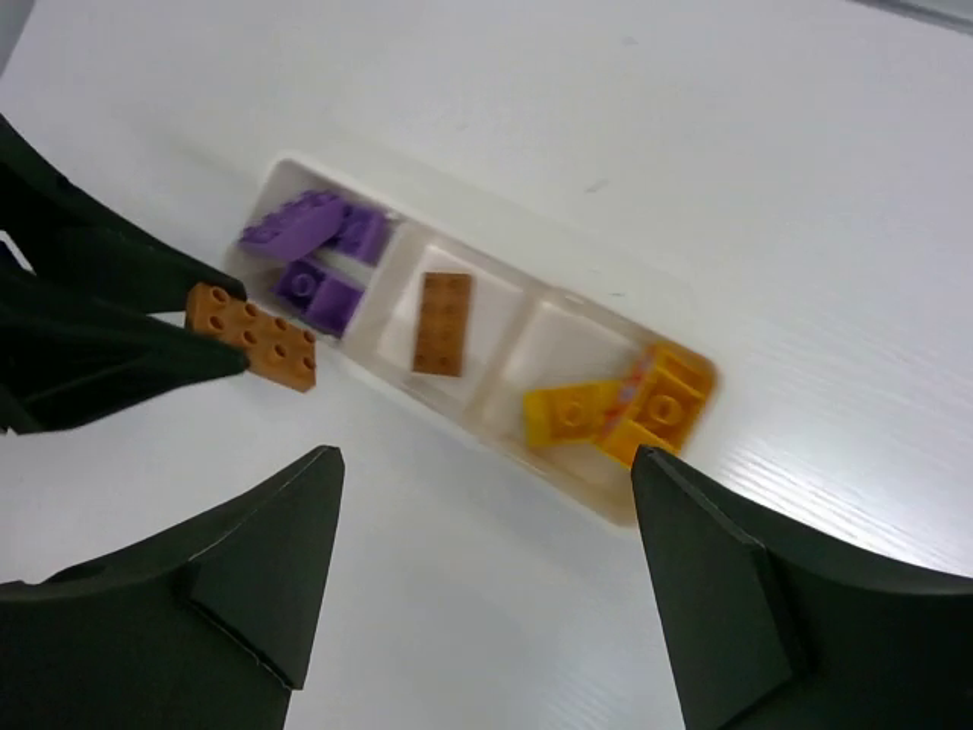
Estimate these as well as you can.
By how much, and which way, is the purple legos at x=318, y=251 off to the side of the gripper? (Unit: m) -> 0.112 meters left
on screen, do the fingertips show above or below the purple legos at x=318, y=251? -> Below
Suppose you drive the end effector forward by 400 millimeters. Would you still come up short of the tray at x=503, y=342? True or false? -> False
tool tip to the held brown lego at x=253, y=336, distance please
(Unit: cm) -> About 16.9 centimeters
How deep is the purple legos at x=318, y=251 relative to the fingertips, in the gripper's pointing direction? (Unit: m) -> About 0.236 meters
